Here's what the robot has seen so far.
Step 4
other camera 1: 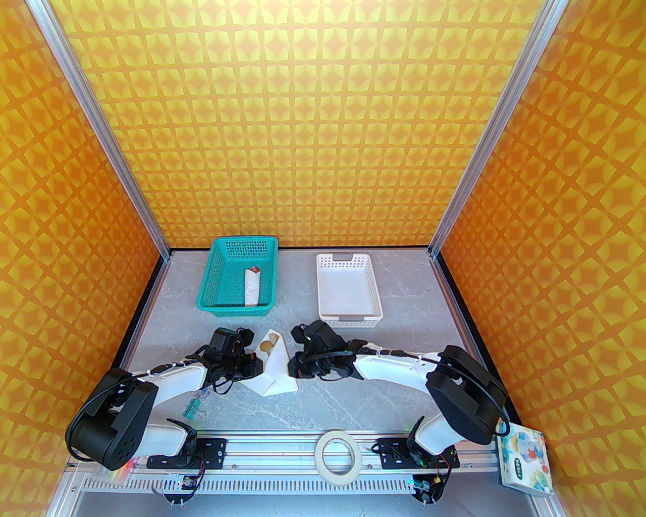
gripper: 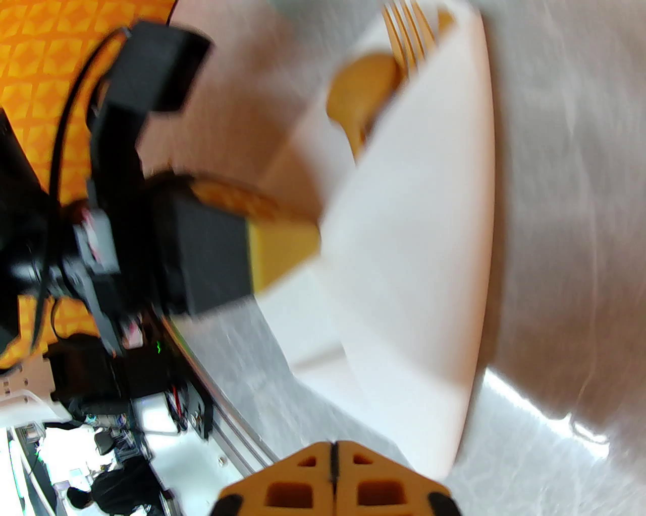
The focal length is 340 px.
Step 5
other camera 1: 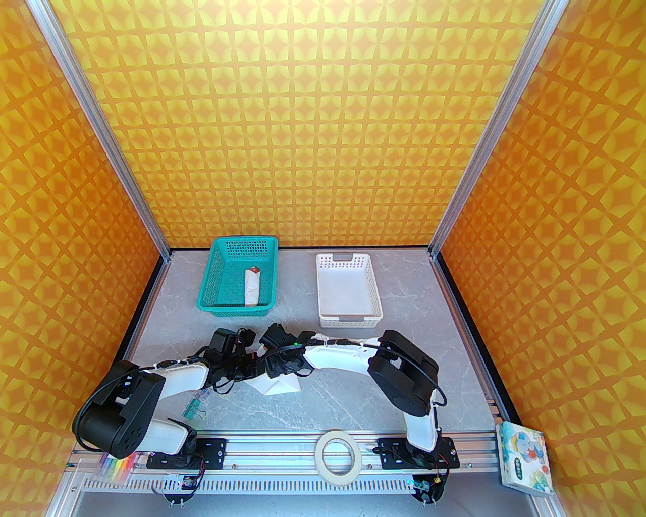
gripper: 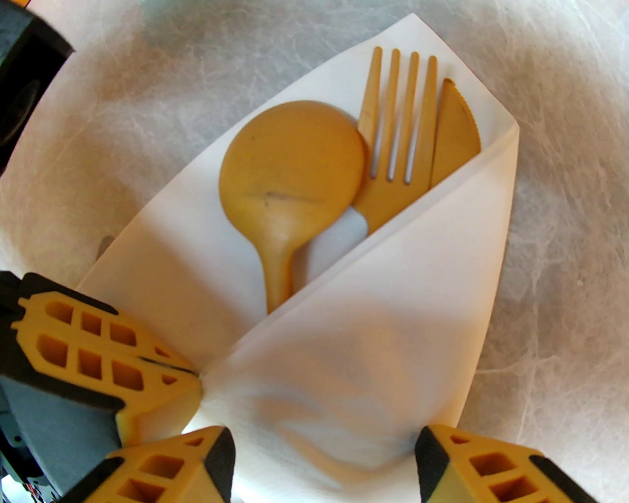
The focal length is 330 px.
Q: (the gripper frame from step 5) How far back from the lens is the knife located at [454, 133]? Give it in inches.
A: 3.2 inches.
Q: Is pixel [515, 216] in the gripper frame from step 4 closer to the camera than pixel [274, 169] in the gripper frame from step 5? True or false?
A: False.
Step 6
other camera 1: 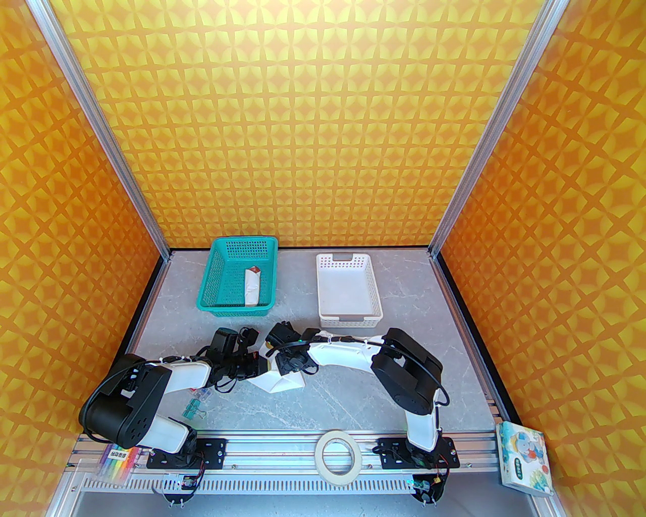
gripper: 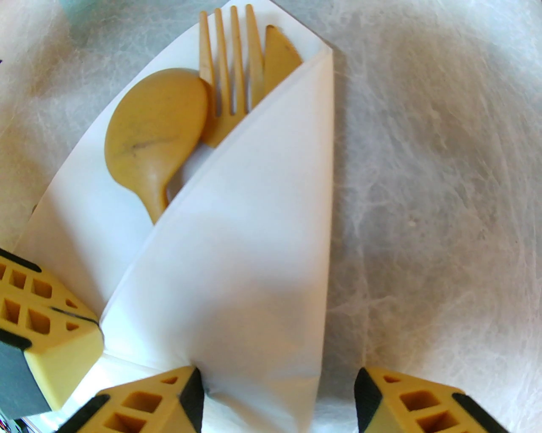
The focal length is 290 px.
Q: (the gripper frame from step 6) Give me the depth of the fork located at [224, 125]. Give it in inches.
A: 3.2 inches.
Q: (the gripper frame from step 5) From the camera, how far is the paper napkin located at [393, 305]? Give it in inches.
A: 3.4 inches.
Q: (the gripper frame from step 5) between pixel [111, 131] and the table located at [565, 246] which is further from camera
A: Pixel [111, 131].
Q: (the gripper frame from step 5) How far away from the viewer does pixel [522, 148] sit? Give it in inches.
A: 3.2 inches.
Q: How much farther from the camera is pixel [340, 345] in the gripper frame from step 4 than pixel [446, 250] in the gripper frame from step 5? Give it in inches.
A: 3.2 inches.
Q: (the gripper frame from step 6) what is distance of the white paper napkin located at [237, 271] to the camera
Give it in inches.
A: 3.2 inches.
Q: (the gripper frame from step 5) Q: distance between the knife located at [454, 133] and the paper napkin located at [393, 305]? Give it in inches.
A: 2.0 inches.
